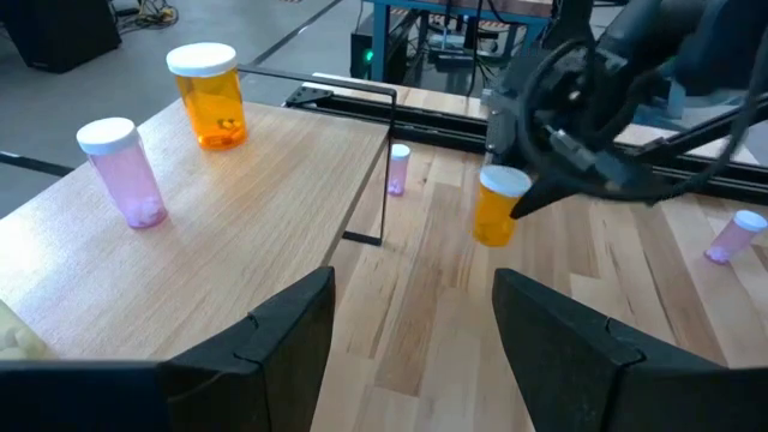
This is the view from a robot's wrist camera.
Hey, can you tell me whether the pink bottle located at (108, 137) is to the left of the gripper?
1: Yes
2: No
1
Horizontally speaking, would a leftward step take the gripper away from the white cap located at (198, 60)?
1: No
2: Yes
1
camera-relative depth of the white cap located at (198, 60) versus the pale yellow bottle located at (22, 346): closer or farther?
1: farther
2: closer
1
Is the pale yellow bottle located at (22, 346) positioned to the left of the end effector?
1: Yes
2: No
1
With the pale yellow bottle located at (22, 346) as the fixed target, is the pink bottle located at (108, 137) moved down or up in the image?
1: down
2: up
1
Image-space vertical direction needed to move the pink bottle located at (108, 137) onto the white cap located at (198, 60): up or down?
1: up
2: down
1
